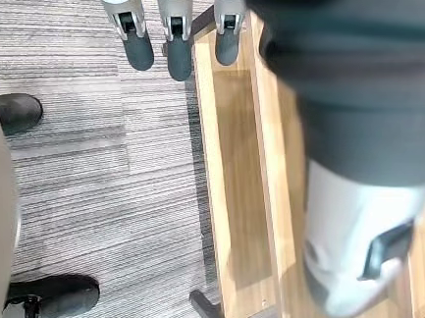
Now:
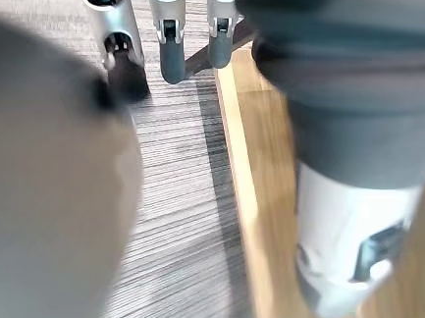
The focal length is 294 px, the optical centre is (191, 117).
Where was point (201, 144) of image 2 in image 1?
[183, 115]
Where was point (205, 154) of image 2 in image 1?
[186, 124]
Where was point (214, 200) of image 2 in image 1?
[191, 164]
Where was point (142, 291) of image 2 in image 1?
[124, 230]
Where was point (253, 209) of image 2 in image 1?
[219, 176]
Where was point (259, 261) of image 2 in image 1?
[221, 215]
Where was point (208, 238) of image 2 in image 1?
[185, 193]
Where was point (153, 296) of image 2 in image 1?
[134, 235]
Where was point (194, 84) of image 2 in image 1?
hidden
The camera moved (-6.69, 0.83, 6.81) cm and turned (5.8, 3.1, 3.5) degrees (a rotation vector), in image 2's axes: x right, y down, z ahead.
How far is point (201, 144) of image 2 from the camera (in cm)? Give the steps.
Same point in image 1: (183, 115)
Lens distortion: small
Without the rotation = (183, 115) rotated by (-5.8, -3.1, -3.5) degrees = (168, 146)
Parallax in x = 168 - 201 = -33 px
Pixels from centre = 168 - 191 = -23 px
Depth = (focal length * move right - pixels from centre * move ahead) / parallax = (294 * (-6.69) - (-23) * 6.81) / (-33) = (-1966.86 - (-156.63)) / (-33) = -1810.23 / (-33) = 54.9 cm
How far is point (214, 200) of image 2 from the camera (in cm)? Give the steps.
Same point in image 1: (191, 164)
Lens distortion: small
Without the rotation = (191, 164) rotated by (-5.8, -3.1, -3.5) degrees = (179, 196)
Parallax in x = 179 - 214 = -35 px
Pixels from centre = 179 - 191 = -12 px
Depth = (focal length * move right - pixels from centre * move ahead) / parallax = (294 * (-6.69) - (-12) * 6.81) / (-35) = (-1966.86 - (-81.72)) / (-35) = -1885.14 / (-35) = 53.9 cm
